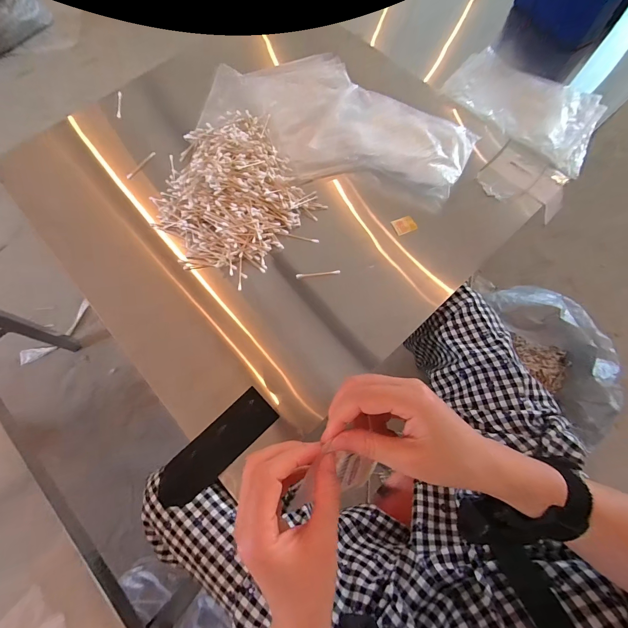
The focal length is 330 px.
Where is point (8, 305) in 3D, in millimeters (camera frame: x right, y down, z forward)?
(-971, -27, 1039)

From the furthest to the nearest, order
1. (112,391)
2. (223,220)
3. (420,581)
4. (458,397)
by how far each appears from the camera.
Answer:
(112,391) > (223,220) > (458,397) > (420,581)

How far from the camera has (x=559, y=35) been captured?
0.775 metres

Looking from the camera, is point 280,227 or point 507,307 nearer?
point 280,227

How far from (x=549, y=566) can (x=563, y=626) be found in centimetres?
5.2

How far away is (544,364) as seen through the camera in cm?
92.3

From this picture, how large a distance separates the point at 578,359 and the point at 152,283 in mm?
1088

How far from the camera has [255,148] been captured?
23.52 inches

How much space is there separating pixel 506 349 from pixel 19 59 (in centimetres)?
242.2

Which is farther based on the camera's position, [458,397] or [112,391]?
[112,391]

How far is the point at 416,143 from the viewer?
1.937ft

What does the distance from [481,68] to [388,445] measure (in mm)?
840

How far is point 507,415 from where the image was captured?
16.87 inches

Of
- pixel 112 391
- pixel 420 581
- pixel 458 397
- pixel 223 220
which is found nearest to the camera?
pixel 420 581

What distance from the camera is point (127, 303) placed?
67.4 centimetres

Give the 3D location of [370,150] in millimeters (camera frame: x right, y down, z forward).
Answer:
(104, -299, 596)

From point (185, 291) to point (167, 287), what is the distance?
0.131ft

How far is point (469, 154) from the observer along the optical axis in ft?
1.973

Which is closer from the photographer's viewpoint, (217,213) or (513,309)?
(217,213)

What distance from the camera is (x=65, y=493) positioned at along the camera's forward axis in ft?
2.655

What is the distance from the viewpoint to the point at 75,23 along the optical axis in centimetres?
160.2

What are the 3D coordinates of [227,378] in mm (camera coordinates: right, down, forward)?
(-190, 142, 713)
